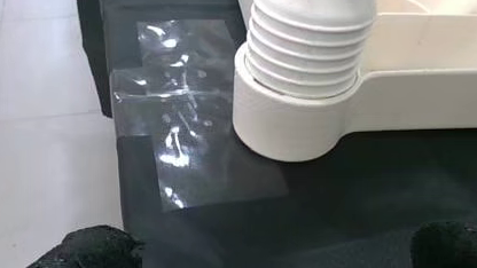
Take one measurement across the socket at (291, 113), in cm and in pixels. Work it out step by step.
Actual size ≈ 5.9 cm
Edges: (234, 94), (344, 131)
Apparent size = √((344 − 234)² + (131 − 94)²) = 116 px
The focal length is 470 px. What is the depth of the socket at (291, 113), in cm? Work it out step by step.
Depth = focal length × actual size ÷ apparent size = 470 × 5.9 ÷ 116 = 23.9 cm
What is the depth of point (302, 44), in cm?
18.7
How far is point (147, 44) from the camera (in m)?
0.29
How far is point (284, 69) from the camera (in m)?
0.20
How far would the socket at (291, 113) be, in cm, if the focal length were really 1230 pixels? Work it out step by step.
Depth = focal length × actual size ÷ apparent size = 1230 × 5.9 ÷ 116 = 62.6 cm
